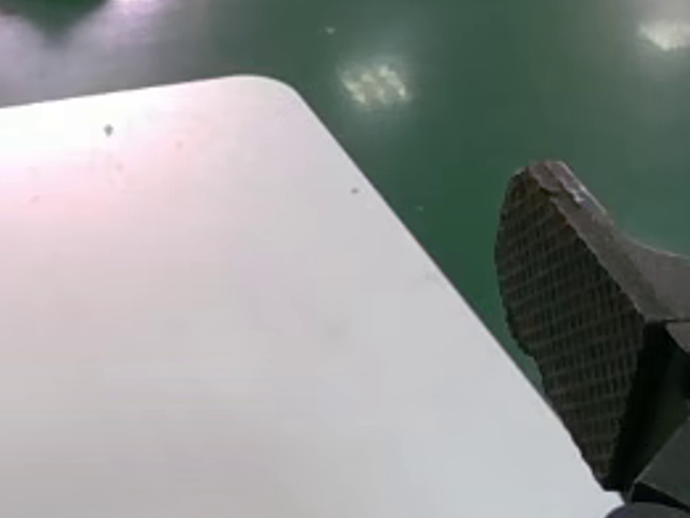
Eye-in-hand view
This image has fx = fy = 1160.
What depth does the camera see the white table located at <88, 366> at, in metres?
Looking through the camera, the white table located at <88, 366> is about 0.786 metres away.
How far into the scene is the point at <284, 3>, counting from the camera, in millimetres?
The point at <284, 3> appears at a camera distance of 2642 millimetres.
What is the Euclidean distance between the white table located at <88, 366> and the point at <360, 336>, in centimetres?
distance from the white table located at <88, 366> to the point at <360, 336> is roughly 19.1 centimetres
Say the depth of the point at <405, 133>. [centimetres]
From the lens, the point at <405, 133> is about 224.7 centimetres away.
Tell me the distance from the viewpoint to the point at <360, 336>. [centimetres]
The point at <360, 336> appears at a camera distance of 84.2 centimetres.
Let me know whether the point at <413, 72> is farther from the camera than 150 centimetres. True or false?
True.
